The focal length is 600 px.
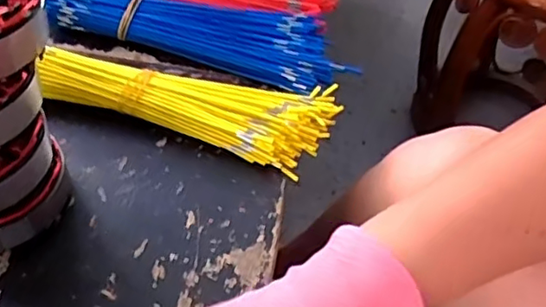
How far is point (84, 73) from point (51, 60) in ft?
0.092

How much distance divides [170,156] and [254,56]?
0.369ft

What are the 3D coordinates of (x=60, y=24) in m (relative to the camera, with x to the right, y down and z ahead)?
(-0.176, -0.107, 0.485)

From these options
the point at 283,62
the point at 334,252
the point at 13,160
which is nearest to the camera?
the point at 334,252

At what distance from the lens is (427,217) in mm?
272

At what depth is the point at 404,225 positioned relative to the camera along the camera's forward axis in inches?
10.82

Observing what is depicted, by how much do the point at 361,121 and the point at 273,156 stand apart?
81.6 cm

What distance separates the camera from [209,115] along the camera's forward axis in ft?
1.365

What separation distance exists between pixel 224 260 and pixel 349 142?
33.36 inches

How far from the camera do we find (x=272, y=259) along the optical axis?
0.370m

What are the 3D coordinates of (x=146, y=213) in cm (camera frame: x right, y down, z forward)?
(-8.2, 3.9, 38.6)

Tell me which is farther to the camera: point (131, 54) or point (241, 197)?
point (131, 54)

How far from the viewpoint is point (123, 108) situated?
42.7cm

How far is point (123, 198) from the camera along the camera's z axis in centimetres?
39.3

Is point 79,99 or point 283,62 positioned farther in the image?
point 283,62

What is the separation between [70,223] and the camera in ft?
1.241

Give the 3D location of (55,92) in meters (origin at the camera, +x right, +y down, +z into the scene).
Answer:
(-0.158, -0.044, 0.428)

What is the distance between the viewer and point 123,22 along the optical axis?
1.577 feet

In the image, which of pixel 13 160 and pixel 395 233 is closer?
pixel 395 233

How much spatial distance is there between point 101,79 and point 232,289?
0.182 meters

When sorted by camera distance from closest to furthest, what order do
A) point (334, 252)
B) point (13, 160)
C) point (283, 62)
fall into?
point (334, 252) → point (13, 160) → point (283, 62)

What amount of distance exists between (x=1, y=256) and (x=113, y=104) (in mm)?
131

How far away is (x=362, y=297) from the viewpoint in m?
0.233
